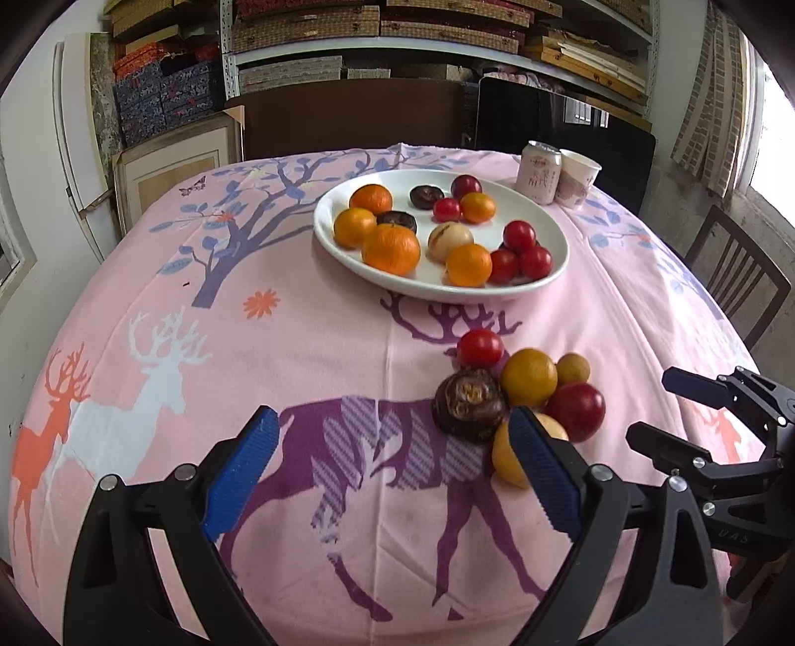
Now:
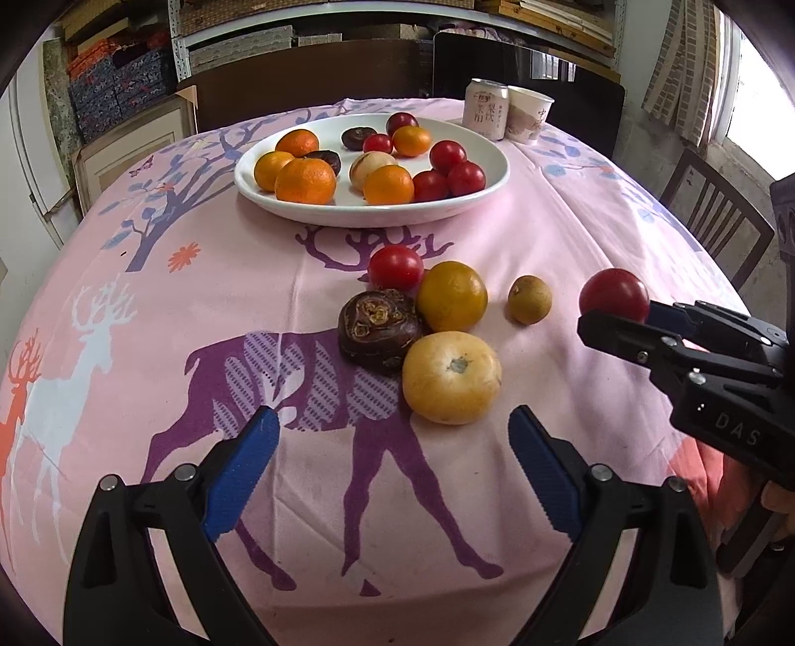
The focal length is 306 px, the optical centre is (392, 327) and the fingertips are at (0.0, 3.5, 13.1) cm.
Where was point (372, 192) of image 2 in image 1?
[455, 269]
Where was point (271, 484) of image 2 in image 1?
[374, 534]
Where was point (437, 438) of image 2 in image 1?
[513, 495]
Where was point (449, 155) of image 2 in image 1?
[522, 237]
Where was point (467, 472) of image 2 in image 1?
[534, 522]
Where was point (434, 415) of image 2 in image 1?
[513, 478]
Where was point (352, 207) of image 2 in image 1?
[441, 287]
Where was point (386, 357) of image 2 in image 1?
[480, 430]
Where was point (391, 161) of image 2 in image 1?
[467, 233]
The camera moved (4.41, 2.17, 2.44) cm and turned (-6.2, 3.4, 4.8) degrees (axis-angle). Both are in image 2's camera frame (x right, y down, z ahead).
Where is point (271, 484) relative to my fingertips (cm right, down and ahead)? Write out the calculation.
In image 1: (374, 534)
Lens distortion: too large to triangulate
Depth by eye ≈ 11.4 cm
Right of the camera ≈ -5.3 cm
Down from the camera ≈ 6.9 cm
Offset = (right, down, depth) − fingertips = (-5.3, 6.9, 11.4) − (0.0, 3.5, 13.1) = (-5.3, 3.4, -1.7) cm
Between the fingers? no
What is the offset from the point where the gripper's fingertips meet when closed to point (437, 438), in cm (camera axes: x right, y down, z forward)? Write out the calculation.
In image 1: (513, 495)
Lens distortion: too large to triangulate
Depth by eye ≈ 13.0 cm
Right of the camera ≈ 2.0 cm
Down from the camera ≈ 5.0 cm
Offset = (right, down, depth) − fingertips = (2.0, 5.0, 13.0) − (0.0, 3.5, 13.1) = (2.0, 1.5, -0.1) cm
Between the fingers? maybe
